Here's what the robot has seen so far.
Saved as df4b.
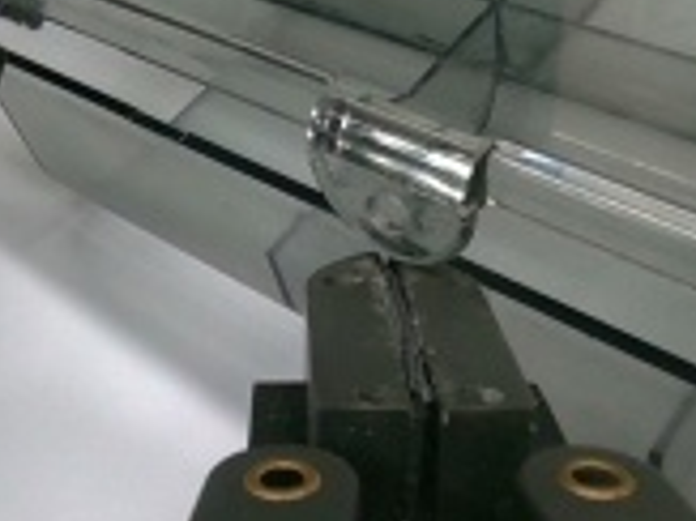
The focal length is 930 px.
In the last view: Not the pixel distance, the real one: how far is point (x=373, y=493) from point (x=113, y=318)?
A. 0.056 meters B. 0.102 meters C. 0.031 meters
B

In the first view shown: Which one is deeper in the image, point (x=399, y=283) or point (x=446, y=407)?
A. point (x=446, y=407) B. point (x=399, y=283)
B

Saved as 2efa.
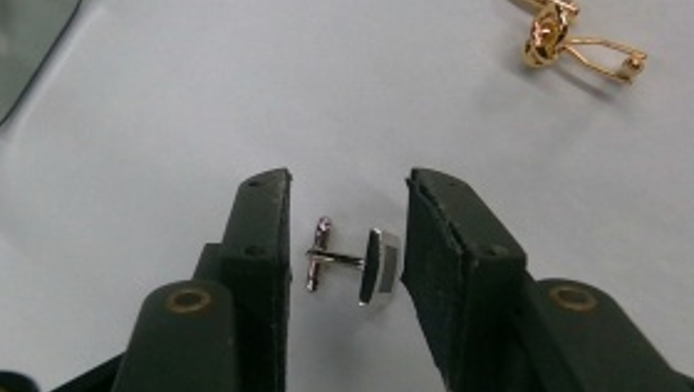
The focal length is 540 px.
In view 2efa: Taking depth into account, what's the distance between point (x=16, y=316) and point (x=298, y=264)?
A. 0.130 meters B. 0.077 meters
B

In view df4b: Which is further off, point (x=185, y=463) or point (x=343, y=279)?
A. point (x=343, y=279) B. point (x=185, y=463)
B

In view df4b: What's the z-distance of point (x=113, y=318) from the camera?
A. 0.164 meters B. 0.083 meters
A

